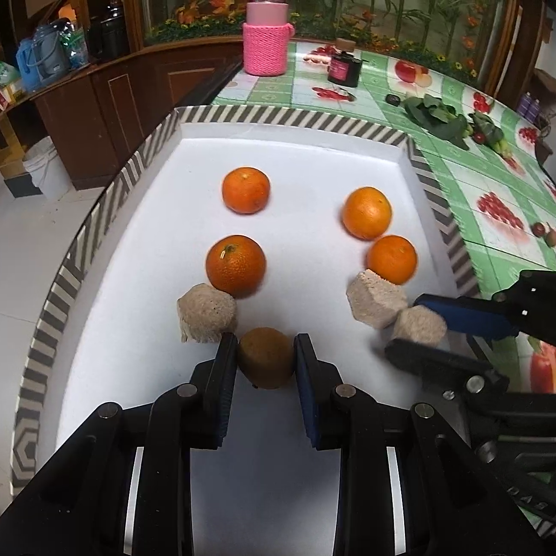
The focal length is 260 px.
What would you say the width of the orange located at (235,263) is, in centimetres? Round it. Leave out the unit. 3
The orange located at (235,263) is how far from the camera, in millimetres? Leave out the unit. 126
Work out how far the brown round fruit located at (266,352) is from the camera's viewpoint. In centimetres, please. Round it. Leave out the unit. 11
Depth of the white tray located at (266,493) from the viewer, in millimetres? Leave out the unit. 92
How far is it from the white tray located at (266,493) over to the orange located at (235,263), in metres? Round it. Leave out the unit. 0.11
